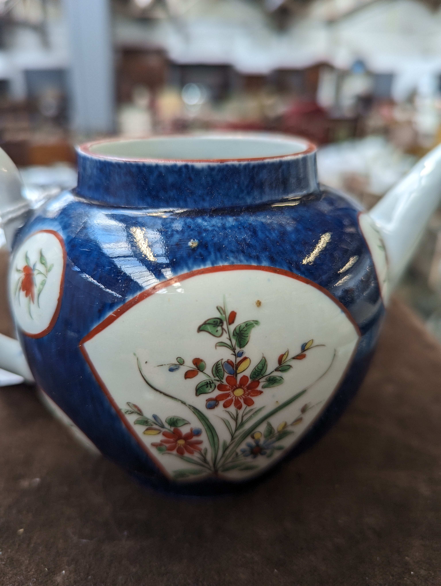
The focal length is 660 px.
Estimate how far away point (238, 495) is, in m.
0.232
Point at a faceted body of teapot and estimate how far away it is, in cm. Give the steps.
Position in the image: (197, 326)
Opposite edges: (16, 320), (376, 334)
Size in pixels = √((376 - 16)² + (334 - 320)²) = 360 px
True size ≈ 10.2 cm
Distance from the camera = focal length · true size / size in pixels = 660 · 10.2 / 360 = 18.7 cm
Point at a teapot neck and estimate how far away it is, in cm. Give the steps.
Position in the image: (195, 180)
Opposite edges: (78, 182), (317, 179)
Size in pixels = √((317 - 78)² + (182 - 179)²) = 239 px
True size ≈ 6.9 cm
Distance from the camera = focal length · true size / size in pixels = 660 · 6.9 / 239 = 19.1 cm
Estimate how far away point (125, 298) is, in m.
0.179
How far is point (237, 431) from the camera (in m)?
0.195
